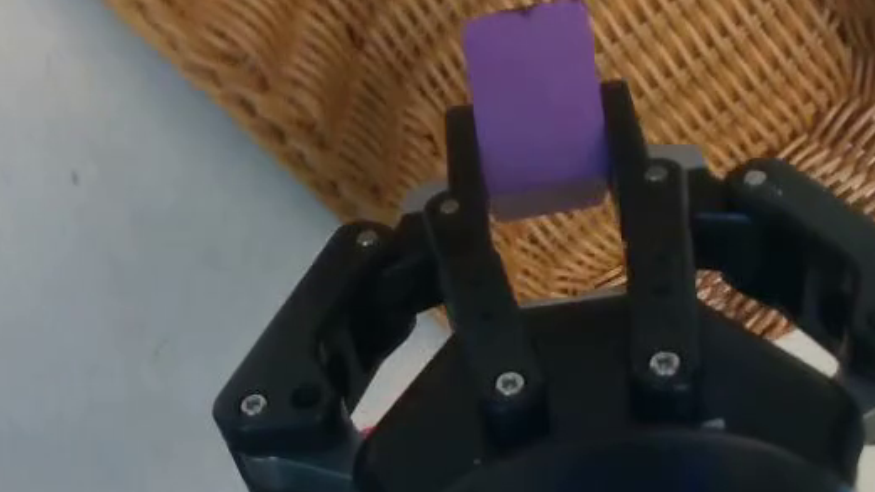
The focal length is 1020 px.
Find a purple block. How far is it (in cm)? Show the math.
Pixel: (536, 98)
Endpoints: (476, 118), (600, 99)
Span in pixels = sqrt((600 - 476)**2 + (118 - 99)**2) = 125 px
Physical span ~ 2.4 cm
Depth = focal length * physical span / span in pixels = 1020 * 2.4 / 125 = 19.6 cm
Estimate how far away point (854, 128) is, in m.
0.363
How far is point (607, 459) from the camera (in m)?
0.118
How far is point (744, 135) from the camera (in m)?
0.369
